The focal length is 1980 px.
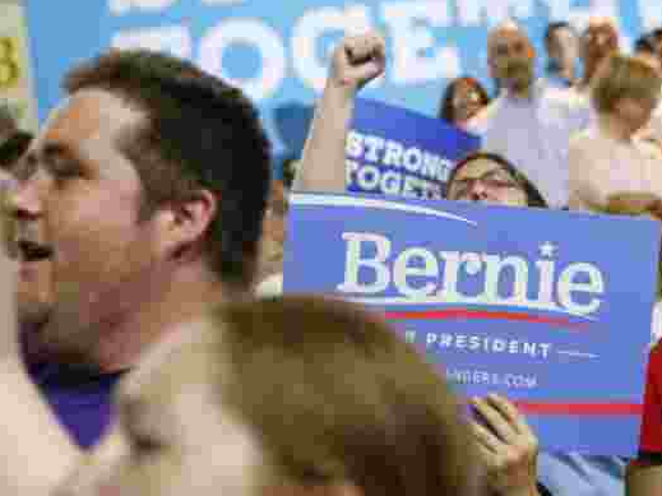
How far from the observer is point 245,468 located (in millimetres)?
1311

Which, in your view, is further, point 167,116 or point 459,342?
point 459,342

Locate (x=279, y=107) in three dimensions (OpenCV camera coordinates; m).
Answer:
(-0.23, -0.64, 8.99)

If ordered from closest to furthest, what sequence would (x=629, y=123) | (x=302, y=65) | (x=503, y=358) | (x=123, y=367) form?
(x=123, y=367) < (x=503, y=358) < (x=629, y=123) < (x=302, y=65)

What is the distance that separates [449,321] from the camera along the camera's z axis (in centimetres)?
335

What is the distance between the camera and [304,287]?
11.1ft

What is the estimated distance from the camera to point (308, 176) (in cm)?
410

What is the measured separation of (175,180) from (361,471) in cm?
107

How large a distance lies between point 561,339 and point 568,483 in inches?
26.6

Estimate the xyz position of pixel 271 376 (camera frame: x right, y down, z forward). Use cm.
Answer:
(-4, 9, 134)

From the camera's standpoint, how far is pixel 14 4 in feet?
42.9

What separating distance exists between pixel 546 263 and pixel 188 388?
2.05 metres

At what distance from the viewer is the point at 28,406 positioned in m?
1.46

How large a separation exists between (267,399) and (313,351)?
0.17ft

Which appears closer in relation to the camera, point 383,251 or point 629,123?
point 383,251

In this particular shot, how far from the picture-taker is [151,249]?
2316mm

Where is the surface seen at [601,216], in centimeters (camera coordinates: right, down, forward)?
(46, -5, 334)

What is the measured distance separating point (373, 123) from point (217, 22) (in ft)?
12.9

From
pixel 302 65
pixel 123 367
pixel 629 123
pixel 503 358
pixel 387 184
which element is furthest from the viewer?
pixel 302 65

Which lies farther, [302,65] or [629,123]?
[302,65]

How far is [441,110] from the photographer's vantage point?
342 inches

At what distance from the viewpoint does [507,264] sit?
3366 mm

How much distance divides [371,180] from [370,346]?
3.46 meters
